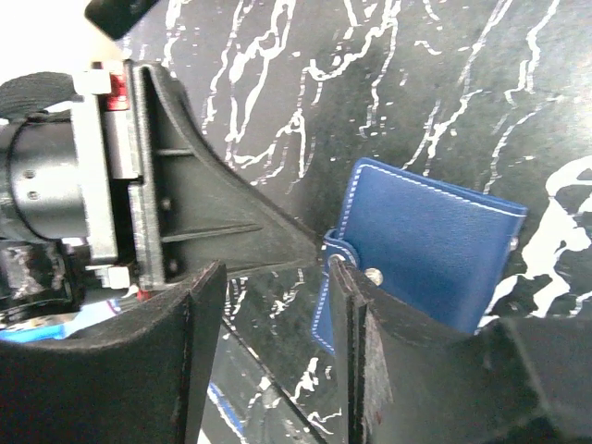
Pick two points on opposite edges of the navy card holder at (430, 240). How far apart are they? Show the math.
Actual size ≈ 7.6 cm
Opposite edges: (326, 248), (490, 298)
Apparent size = sqrt((490 - 326)^2 + (298 - 248)^2) = 171 px
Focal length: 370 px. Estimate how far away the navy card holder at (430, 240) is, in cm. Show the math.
Depth = focal length * actual size / apparent size = 370 * 7.6 / 171 = 16.4 cm
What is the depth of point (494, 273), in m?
0.144
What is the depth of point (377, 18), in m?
0.183
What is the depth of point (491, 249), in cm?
14.1
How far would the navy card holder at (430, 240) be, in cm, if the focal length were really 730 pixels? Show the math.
Depth = focal length * actual size / apparent size = 730 * 7.6 / 171 = 32.4 cm
